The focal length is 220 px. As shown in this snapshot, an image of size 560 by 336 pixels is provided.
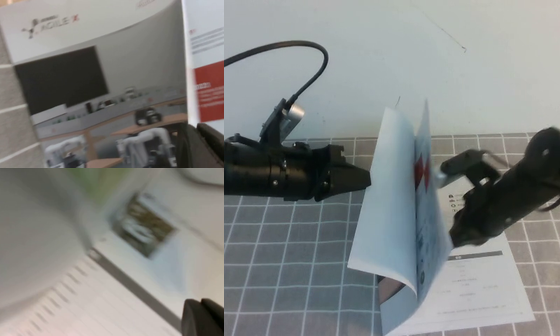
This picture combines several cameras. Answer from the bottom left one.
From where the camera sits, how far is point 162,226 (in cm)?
16.5

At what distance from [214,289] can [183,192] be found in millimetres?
74

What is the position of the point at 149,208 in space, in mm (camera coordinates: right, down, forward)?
(29, -33, 168)

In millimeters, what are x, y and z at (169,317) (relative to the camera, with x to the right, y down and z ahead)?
(43, 49, 161)

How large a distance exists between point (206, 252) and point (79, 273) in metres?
0.100

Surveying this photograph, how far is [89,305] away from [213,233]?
0.109 metres

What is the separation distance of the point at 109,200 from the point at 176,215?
0.175 ft

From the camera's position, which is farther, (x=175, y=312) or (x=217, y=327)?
(x=175, y=312)

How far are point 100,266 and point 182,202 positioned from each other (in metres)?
0.079

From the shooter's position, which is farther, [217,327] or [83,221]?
[83,221]

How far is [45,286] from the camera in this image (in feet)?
0.622

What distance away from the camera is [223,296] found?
15.3cm

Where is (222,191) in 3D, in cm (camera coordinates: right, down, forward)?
(7.7, -4.2, 15.4)

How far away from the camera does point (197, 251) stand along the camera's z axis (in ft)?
0.517

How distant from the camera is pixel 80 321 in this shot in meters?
0.178

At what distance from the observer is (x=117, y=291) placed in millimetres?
172

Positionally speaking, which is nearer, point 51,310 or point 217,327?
point 217,327

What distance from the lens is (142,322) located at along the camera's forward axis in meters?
0.165

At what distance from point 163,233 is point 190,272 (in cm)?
3.5

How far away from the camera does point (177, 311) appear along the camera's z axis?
6.25 inches

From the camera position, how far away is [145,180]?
0.171m
